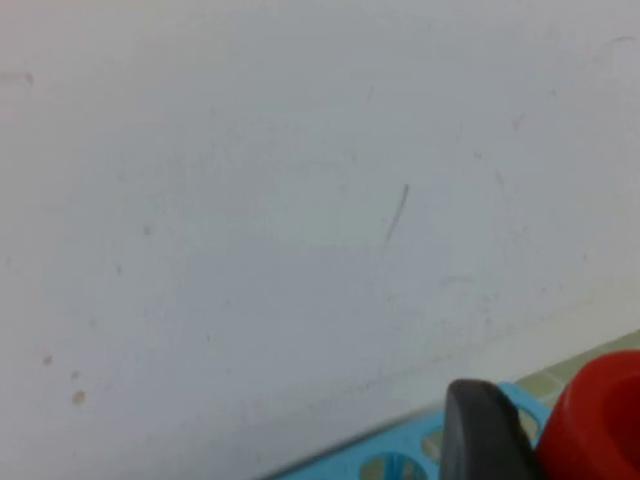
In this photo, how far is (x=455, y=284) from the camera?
15.03 inches

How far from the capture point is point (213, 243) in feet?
0.955

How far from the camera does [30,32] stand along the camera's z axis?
0.226 m

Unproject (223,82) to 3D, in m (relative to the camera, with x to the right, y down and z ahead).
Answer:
(-0.033, -0.054, 0.266)

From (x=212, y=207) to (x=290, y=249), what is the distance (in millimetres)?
43

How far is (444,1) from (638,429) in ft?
0.768

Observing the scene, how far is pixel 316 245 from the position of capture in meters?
0.320

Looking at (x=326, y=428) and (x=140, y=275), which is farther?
(x=326, y=428)

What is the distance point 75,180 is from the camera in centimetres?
25.1

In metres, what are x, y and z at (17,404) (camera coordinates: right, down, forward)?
(-0.107, 0.058, 0.274)

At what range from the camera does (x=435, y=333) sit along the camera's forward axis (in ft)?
1.279

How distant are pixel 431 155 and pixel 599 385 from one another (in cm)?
23.9

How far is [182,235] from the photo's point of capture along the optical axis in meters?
0.282

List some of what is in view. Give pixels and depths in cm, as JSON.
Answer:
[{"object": "red cap", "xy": [629, 440], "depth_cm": 10.3}]

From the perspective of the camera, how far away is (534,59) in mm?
348

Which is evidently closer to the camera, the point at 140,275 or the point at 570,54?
the point at 140,275

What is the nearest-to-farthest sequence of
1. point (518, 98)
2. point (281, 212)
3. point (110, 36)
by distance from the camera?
point (110, 36), point (281, 212), point (518, 98)

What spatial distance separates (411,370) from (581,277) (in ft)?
0.403
